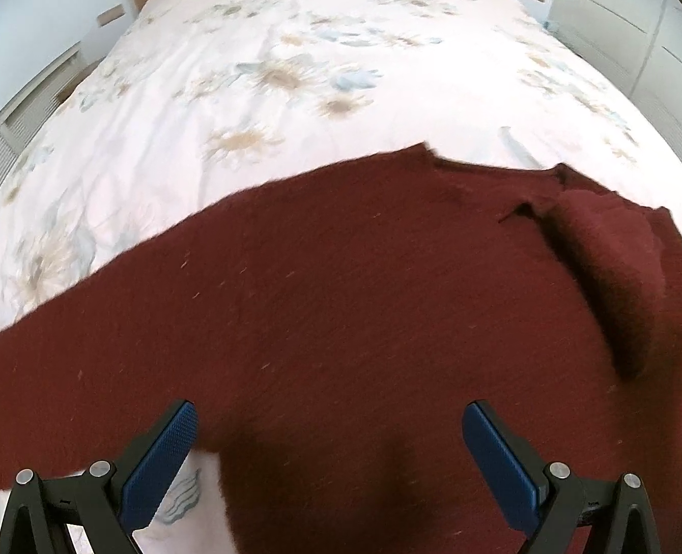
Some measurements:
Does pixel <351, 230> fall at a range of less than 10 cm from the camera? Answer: Nope.
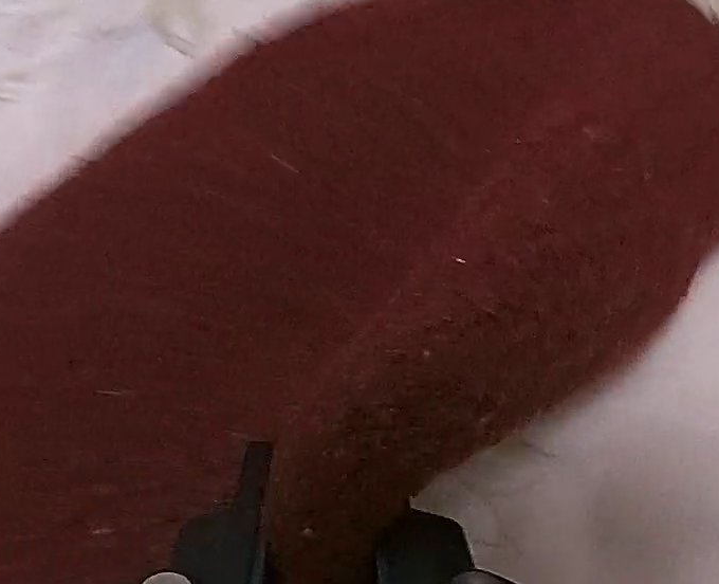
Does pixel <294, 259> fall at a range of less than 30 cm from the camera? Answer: Yep.
